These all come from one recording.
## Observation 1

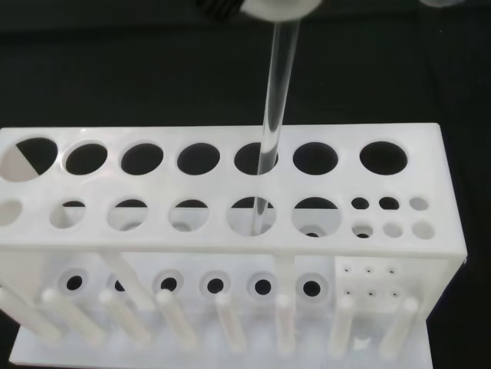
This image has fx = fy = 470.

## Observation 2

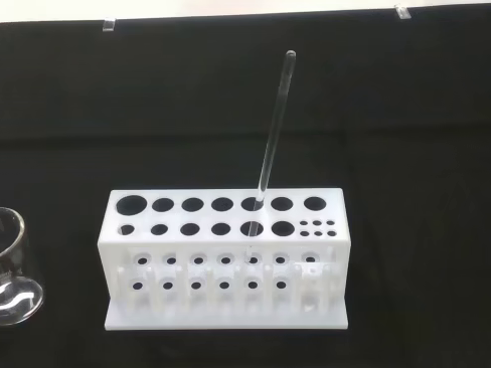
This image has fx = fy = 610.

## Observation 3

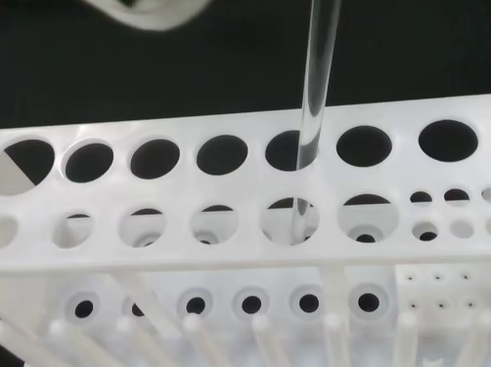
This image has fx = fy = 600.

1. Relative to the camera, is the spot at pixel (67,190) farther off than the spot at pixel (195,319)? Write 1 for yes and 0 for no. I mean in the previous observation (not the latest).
1
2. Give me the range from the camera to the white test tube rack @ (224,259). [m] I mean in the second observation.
0.570 metres.
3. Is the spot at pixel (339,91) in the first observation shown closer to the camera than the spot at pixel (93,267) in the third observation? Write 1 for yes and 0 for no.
0
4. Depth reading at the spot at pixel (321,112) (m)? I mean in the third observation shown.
0.224 metres.
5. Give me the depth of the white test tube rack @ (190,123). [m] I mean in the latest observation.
0.254 metres.
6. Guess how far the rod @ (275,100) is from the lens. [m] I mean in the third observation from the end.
0.189 metres.
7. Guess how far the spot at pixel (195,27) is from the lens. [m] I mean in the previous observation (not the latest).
1.016 metres.
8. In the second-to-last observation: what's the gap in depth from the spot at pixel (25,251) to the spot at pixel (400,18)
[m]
0.460 metres.
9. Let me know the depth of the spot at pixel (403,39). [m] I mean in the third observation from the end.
0.391 metres.
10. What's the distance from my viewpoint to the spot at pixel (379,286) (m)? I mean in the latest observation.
0.286 metres.
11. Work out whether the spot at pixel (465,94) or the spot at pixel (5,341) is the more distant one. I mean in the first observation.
The spot at pixel (465,94).
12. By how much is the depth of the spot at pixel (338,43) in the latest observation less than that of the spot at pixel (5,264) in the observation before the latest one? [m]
0.161 metres.
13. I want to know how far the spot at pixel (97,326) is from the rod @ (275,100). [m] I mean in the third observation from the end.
0.161 metres.
